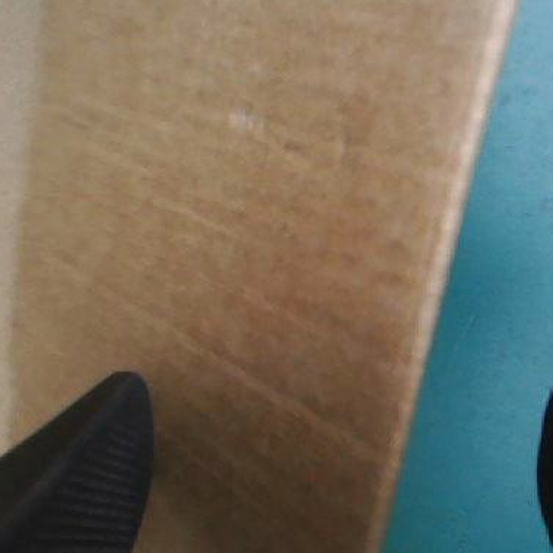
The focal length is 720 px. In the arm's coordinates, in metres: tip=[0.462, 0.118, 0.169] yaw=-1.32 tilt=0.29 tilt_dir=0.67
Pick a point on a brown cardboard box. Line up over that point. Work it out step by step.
Brown cardboard box: at (175, 148)
Where the gripper would land: (346, 427)
Gap right in the image ~ -0.032 m
Gap up in the image ~ 0.047 m
Image right, in the arm's axes = (cos(yaw), sin(yaw)) = (cos(-1.32), sin(-1.32)) = (0.248, -0.969)
Image up, in the arm's axes = (-sin(yaw), cos(yaw)) = (0.969, 0.248)
Move = gap right * image right + gap up * image up = -0.032 * (0.248, -0.969) + 0.047 * (0.969, 0.248) = (0.038, 0.043) m
New position = tip + move = (0.462, 0.118) + (0.038, 0.043) = (0.500, 0.161) m
Distance to move = sqrt(0.038**2 + 0.043**2) = 0.057 m
Already lined up (within 0.02 m)? 0.057 >= 0.02, so no
